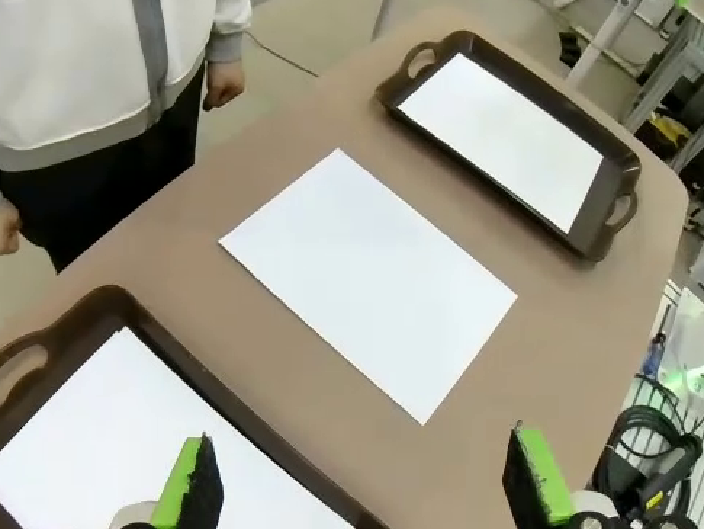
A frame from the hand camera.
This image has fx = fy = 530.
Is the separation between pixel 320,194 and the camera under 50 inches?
Yes.
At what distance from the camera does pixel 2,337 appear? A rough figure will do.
18 inches.
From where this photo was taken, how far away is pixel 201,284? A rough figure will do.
21 inches.
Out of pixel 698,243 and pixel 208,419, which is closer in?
Pixel 208,419.
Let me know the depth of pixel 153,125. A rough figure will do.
25 inches.
